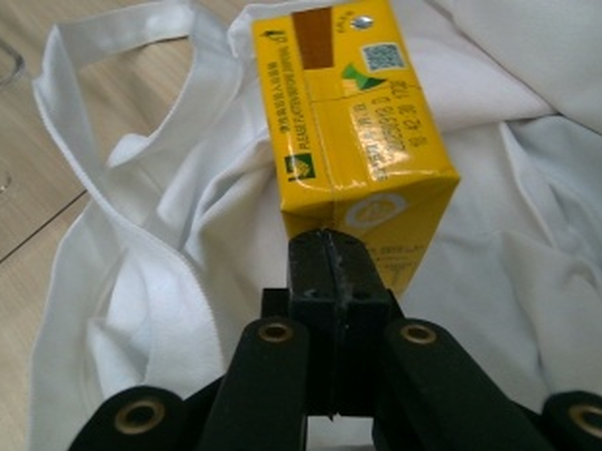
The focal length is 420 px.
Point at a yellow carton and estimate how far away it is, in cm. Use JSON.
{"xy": [355, 126], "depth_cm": 10.8}
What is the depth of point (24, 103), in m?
0.269
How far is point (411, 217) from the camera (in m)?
0.115
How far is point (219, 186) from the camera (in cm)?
18.4
